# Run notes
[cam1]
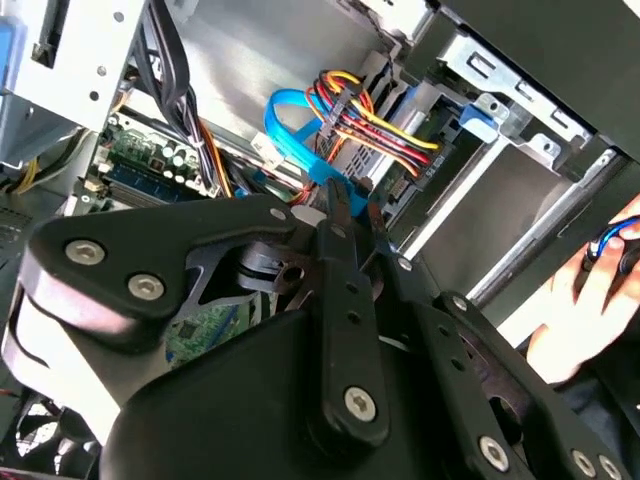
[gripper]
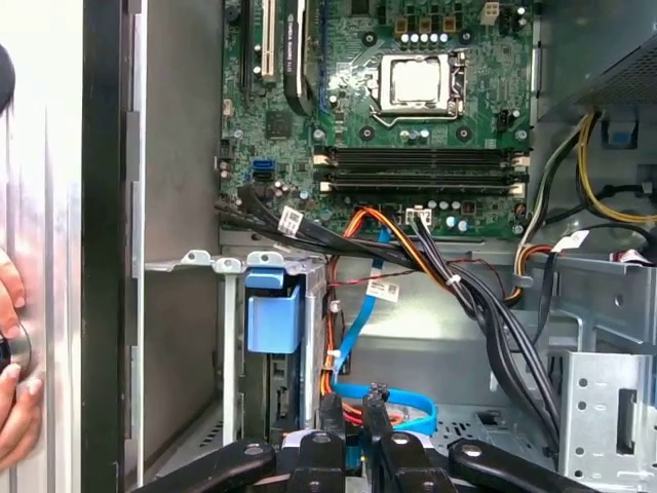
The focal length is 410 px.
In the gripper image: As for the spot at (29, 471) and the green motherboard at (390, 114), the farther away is the spot at (29, 471).
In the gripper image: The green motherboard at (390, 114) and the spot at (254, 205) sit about 13.2 centimeters from each other.
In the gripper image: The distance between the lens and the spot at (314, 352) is 20.7 centimeters.
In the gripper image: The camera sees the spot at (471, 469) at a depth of 10.9 centimeters.
